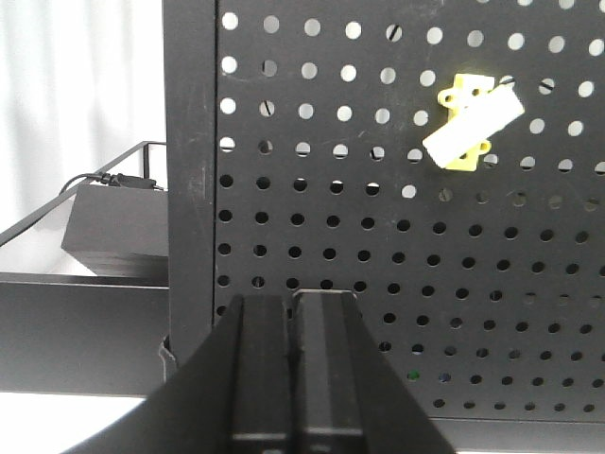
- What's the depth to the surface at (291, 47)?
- 18.0 centimetres
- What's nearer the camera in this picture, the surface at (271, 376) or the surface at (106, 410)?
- The surface at (271, 376)
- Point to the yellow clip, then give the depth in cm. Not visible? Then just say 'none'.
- (470, 122), 17.4 centimetres
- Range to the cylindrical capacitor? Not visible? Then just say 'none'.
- none
